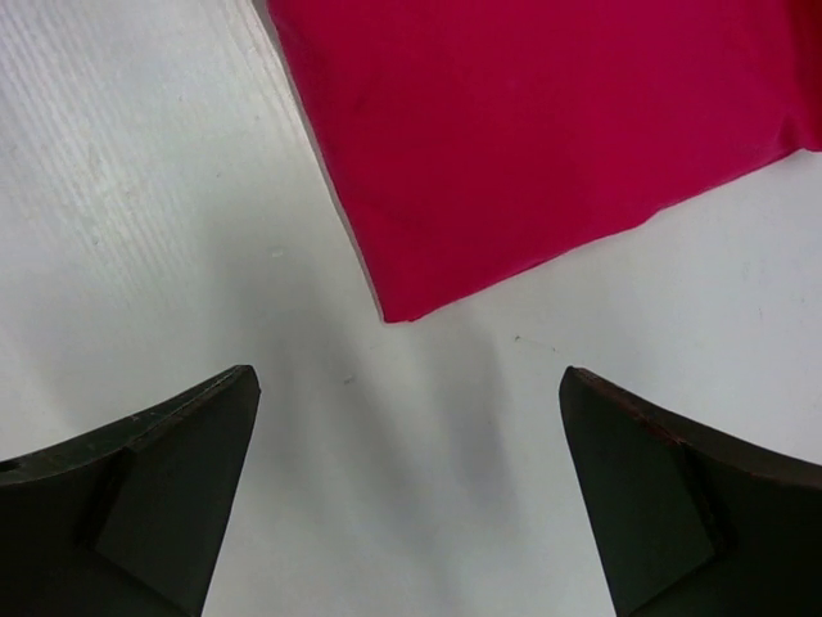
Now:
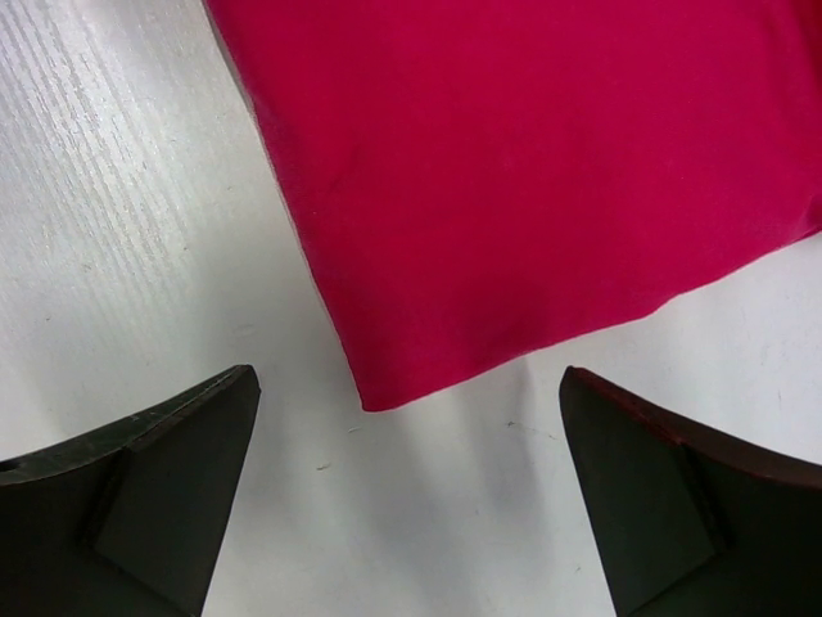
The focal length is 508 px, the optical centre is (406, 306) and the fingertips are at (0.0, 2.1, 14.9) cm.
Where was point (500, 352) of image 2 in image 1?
[504, 266]
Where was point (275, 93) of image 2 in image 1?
[304, 19]
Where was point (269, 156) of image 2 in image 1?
[292, 80]
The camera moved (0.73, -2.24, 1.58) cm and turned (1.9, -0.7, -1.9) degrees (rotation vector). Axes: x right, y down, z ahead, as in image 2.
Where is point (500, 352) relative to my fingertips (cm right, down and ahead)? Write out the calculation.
Same point in image 1: (504, 266)
Lens distortion: small
Corrected for the turn = (504, 266) rotated by (-1.9, 0.7, 1.9) degrees = (511, 286)
Shift in y = 286 - 352 = -66 px
Pixels from centre = 286 - 306 = -20 px
Depth = (focal length * move down - pixels from centre * move ahead) / shift = (508 * (-2.24) - (-20) * 1.58) / (-66) = (-1137.92 - (-31.6)) / (-66) = -1106.32 / (-66) = 16.8 cm
Right of the camera = (x - centre x) * depth / focal length = (500 - 406) * 16.8 / 508 = 3.1 cm
Down from the camera = (y - centre y) * depth / focal length = (352 - 306) * 16.8 / 508 = 1.5 cm
From the fingertips = (right, down, depth) - fingertips = (3.1, 1.5, 16.8) - (0.0, 2.1, 14.9) = (3.1, -0.6, 1.9) cm
Between the fingers? no
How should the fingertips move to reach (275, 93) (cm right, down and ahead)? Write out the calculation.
Same point in image 1: (304, 19)
Lens distortion: small
Corrected for the turn = (304, 19) rotated by (-1.9, 0.7, 1.9) degrees = (321, 38)
Shift in y = 38 - 93 = -55 px
Pixels from centre = 38 - 306 = -268 px
Depth = (focal length * move down - pixels from centre * move ahead) / shift = (508 * (-2.24) - (-268) * 1.58) / (-55) = (-1137.92 - (-423.44)) / (-55) = -714.48 / (-55) = 13.0 cm
Right of the camera = (x - centre x) * depth / focal length = (275 - 406) * 13.0 / 508 = -3.4 cm
Down from the camera = (y - centre y) * depth / focal length = (93 - 306) * 13.0 / 508 = -5.5 cm
From the fingertips = (right, down, depth) - fingertips = (-3.4, -5.5, 13.0) - (0.0, 2.1, 14.9) = (-3.4, -7.6, -1.9) cm
Between the fingers? no
